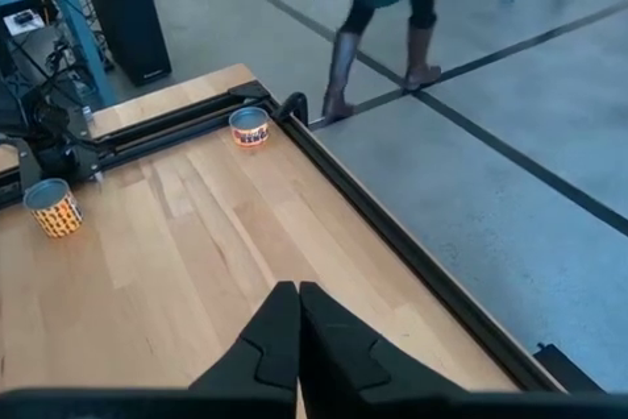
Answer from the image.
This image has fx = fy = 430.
I'm about to grab the can located at (x=50, y=203). How wide is it, in cm?
Answer: 6.0 centimeters
What would a ruler say the can located at (x=50, y=203) is, lengthwise, in cm?
Answer: 8.6 centimeters
